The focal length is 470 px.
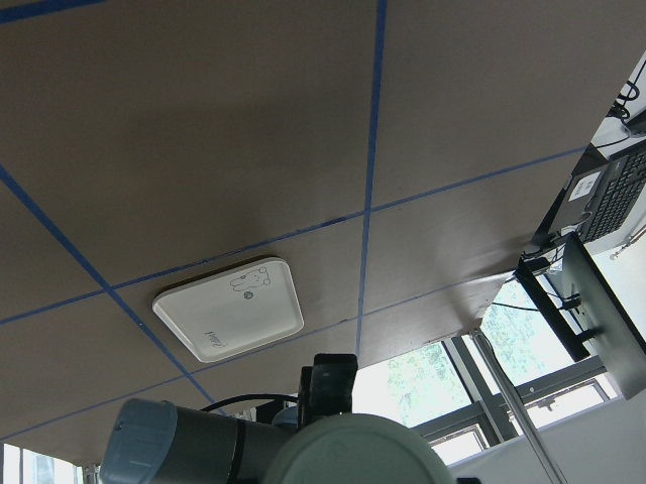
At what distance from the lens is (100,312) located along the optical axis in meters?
0.710

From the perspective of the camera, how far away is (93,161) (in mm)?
485

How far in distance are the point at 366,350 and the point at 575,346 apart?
1.691ft

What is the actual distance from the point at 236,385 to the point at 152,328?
42.5 centimetres

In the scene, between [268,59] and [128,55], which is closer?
[128,55]

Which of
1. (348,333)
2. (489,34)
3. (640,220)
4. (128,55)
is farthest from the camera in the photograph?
(640,220)

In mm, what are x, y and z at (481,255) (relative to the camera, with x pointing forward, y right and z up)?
(1013, 344, -25)

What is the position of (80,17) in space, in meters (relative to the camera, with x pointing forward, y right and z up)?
(0.370, -0.193, 0.180)

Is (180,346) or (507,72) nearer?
(507,72)

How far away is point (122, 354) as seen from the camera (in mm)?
836

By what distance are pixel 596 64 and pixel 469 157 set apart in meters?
0.199

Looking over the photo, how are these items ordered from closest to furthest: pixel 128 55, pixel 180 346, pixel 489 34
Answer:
pixel 128 55, pixel 489 34, pixel 180 346

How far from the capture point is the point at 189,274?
0.707 meters

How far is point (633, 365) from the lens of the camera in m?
0.980

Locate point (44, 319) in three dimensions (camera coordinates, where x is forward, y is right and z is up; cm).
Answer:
(67.7, -40.3, -10.9)

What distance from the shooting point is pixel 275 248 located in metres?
0.725

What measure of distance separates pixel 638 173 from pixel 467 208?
626mm

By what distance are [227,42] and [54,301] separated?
0.453m

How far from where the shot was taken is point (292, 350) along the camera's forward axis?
3.594 ft

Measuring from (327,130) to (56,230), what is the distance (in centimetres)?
33.9

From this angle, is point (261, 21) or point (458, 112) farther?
point (458, 112)

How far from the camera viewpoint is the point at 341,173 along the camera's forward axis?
2.078 feet

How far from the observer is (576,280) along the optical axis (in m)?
1.091
